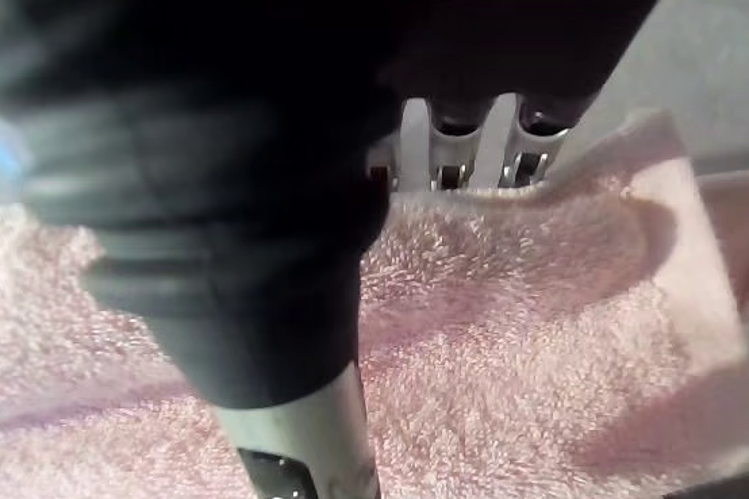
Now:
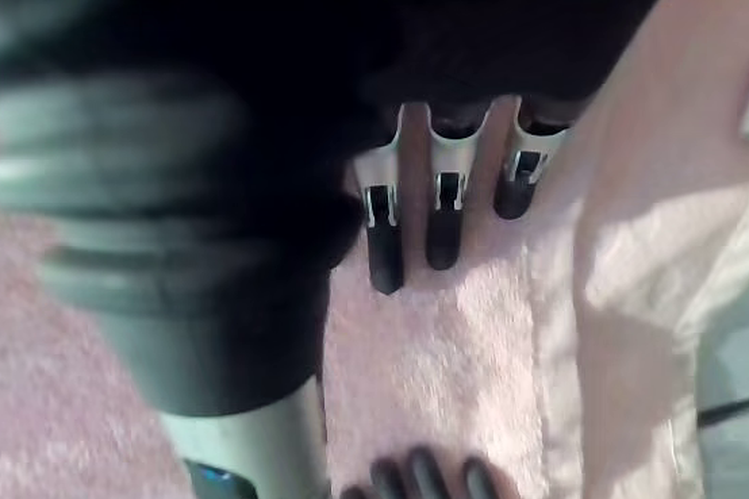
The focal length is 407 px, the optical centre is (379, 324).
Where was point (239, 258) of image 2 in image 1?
on the gripper
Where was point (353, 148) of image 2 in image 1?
on the gripper
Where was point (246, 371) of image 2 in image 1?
on the gripper
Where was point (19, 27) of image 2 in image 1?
on the gripper
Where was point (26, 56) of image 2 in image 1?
on the gripper
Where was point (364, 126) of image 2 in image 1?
on the gripper
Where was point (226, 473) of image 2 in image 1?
on the gripper
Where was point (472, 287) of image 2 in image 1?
hidden
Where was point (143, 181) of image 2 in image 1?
on the gripper
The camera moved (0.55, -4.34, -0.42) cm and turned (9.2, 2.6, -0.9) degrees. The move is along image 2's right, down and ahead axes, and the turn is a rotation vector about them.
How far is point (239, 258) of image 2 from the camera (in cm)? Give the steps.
Same point in image 1: it moves with the camera, so can't triangulate
Depth ≈ 5.0 cm
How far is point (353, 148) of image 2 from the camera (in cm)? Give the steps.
Same point in image 1: it moves with the camera, so can't triangulate
Depth ≈ 5.4 cm
